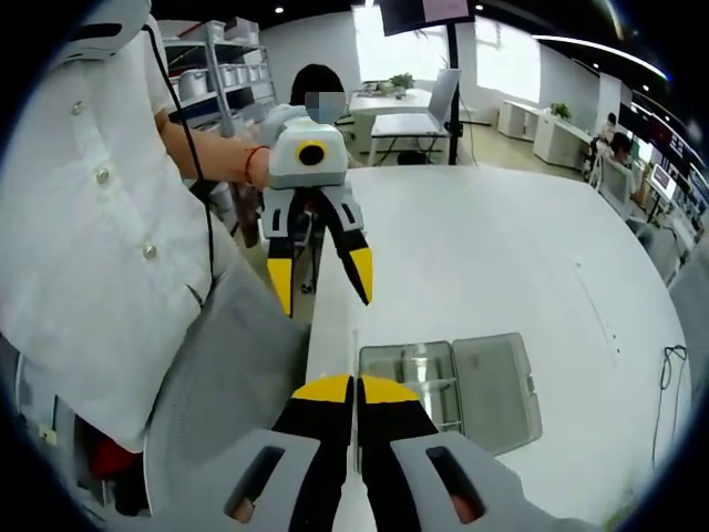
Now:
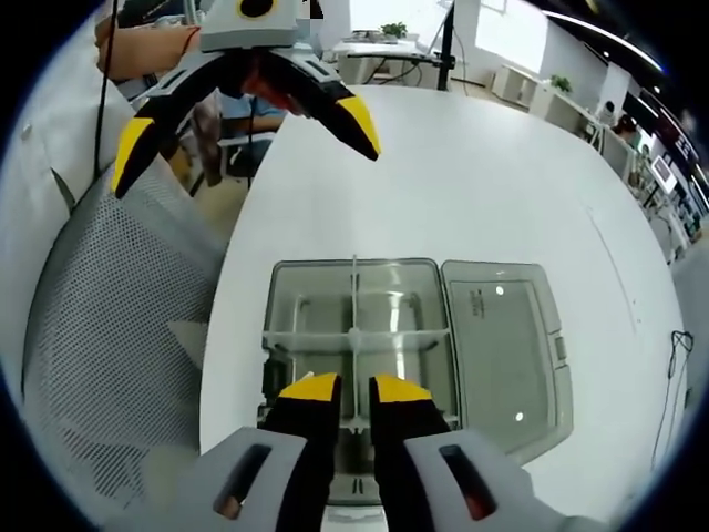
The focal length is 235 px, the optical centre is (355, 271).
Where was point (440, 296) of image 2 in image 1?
[451, 360]
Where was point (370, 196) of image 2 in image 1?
[406, 290]
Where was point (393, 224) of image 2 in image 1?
[422, 311]
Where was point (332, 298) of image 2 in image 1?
[388, 363]
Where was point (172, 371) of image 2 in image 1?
[275, 415]
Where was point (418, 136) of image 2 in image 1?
[436, 227]
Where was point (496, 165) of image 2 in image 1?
[498, 245]
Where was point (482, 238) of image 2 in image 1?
[482, 314]
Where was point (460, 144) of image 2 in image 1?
[469, 229]
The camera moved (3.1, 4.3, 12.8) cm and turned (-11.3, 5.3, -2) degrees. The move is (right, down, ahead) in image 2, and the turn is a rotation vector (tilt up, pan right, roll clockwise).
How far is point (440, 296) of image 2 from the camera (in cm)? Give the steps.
In image 1: (451, 360)
Lens distortion: too large to triangulate
Depth by eye ≈ 15.2 cm
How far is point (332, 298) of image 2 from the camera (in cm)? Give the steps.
In image 1: (388, 363)
Lens distortion: small
Corrected for the turn = (388, 363) rotated by (11.3, -5.3, 2) degrees = (363, 313)
Disparity in x = 363 - 332 = 31 px
Pixels from centre = 363 - 355 = 8 px
Depth = (focal length × move right - pixels from centre × move ahead) / disparity = (235 × 3.1 - 8 × 12.8) / 31 = (728.5 - 102.4) / 31 = 626.1 / 31 = 20.2 cm
